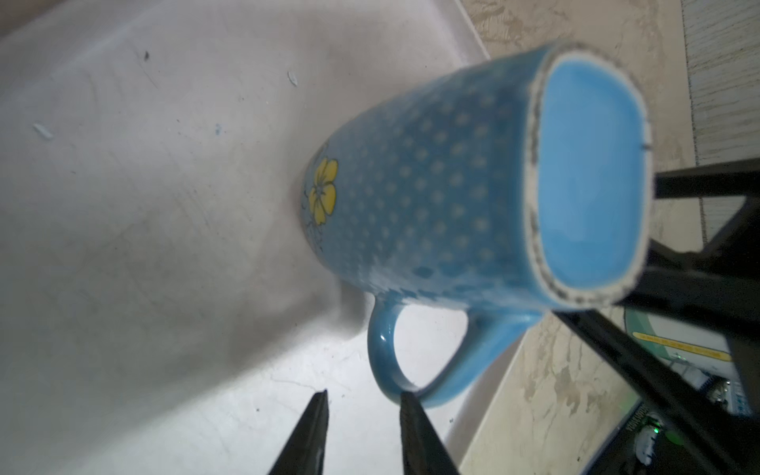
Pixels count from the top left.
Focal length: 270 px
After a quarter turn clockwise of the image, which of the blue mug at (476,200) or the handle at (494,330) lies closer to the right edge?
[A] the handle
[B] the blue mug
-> B
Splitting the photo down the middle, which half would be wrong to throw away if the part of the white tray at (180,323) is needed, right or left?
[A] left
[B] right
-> A
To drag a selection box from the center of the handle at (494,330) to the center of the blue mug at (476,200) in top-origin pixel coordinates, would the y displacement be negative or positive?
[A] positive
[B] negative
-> B
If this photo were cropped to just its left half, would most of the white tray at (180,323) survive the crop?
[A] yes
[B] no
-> A
